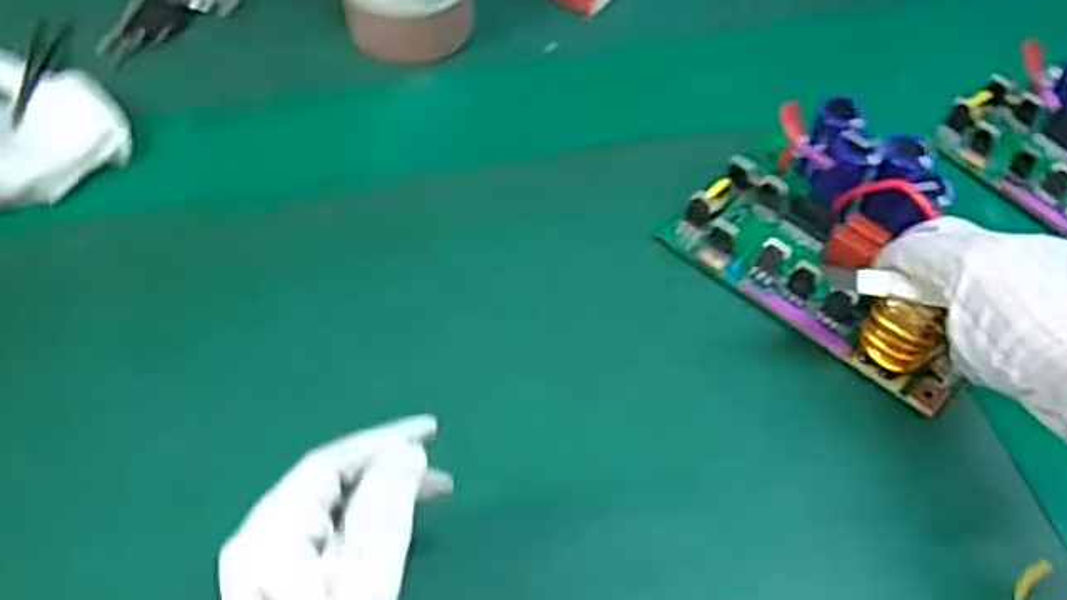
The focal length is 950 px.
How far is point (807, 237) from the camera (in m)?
0.525
